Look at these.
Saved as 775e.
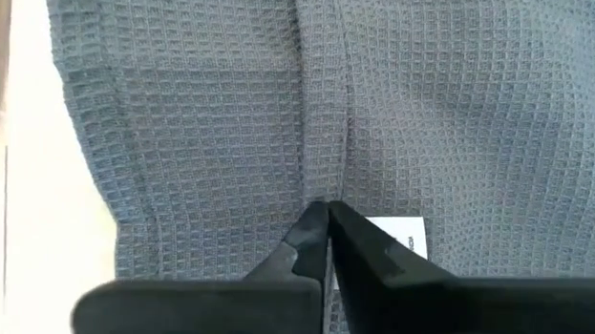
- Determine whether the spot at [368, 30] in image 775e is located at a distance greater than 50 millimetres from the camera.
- yep
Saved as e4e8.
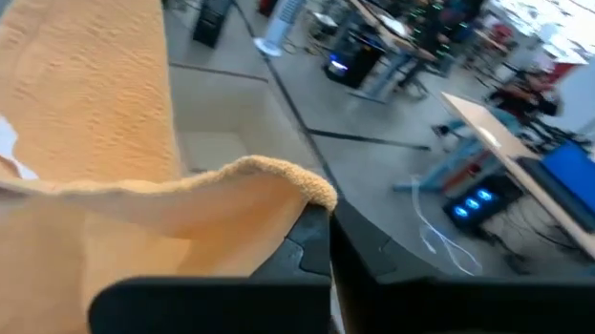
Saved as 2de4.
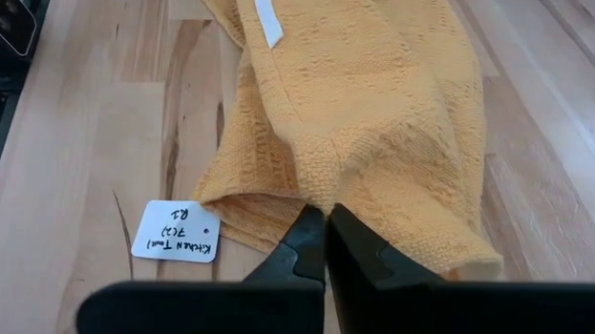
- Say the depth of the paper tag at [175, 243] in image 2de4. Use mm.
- about 190 millimetres
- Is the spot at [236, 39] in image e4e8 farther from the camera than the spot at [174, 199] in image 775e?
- yep
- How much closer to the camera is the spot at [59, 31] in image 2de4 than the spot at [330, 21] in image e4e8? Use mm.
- 4000 millimetres
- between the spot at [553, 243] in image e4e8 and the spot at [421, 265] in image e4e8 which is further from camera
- the spot at [553, 243] in image e4e8
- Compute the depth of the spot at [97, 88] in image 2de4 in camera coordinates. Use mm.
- about 236 millimetres
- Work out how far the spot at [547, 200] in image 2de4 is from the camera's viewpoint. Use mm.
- about 242 millimetres
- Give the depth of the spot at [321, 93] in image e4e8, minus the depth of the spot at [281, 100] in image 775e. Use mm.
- 3199 millimetres
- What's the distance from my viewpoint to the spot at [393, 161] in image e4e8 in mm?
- about 3061 millimetres
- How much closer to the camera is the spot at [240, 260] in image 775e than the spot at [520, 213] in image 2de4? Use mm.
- 124 millimetres
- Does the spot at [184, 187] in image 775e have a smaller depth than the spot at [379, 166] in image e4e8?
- yep
